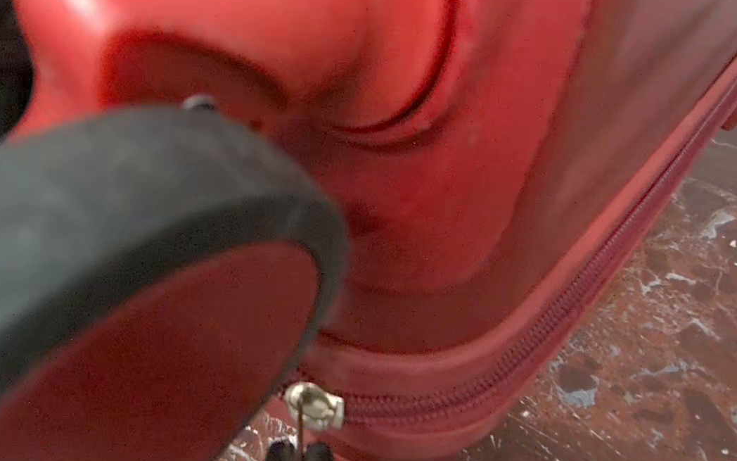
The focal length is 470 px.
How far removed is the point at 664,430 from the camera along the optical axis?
0.253 meters

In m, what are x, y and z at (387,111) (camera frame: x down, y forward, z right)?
(-0.013, 0.057, 0.002)

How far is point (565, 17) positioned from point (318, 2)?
0.027m

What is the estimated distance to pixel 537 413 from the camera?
0.822 feet

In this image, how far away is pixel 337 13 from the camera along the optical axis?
4.9cm

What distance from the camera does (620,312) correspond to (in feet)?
0.948

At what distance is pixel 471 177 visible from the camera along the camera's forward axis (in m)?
0.065

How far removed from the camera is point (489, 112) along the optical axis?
60 mm

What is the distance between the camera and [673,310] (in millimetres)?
293

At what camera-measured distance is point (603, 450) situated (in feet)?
0.800

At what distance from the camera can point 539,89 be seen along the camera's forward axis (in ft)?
0.192

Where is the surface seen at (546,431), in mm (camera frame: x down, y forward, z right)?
(86, 245, 80)

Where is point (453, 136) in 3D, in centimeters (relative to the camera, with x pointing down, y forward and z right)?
(-1.1, 6.1, 1.0)
